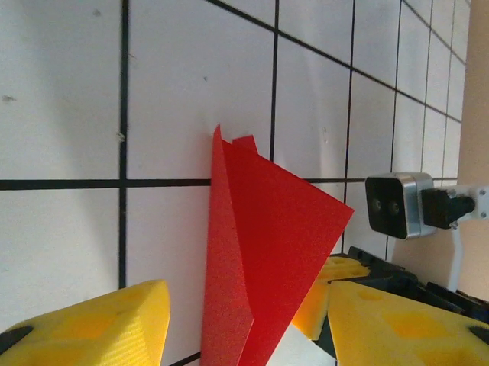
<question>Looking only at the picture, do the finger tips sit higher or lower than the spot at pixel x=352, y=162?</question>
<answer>lower</answer>
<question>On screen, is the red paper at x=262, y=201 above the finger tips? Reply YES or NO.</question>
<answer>YES</answer>
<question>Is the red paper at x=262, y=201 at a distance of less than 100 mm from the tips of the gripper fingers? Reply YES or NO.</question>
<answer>YES</answer>
